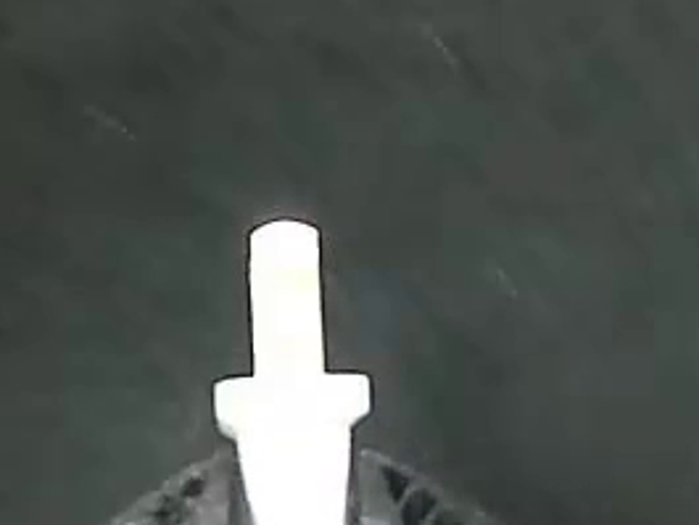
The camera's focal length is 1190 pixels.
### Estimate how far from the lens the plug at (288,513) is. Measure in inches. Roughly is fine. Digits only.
5

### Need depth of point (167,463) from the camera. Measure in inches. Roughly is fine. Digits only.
7

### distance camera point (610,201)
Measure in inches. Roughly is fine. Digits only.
7

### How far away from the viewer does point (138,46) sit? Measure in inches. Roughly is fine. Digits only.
7

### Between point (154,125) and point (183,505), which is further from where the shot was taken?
point (154,125)

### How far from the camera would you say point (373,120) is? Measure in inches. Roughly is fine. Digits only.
7

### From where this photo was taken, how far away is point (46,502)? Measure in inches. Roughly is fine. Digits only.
7

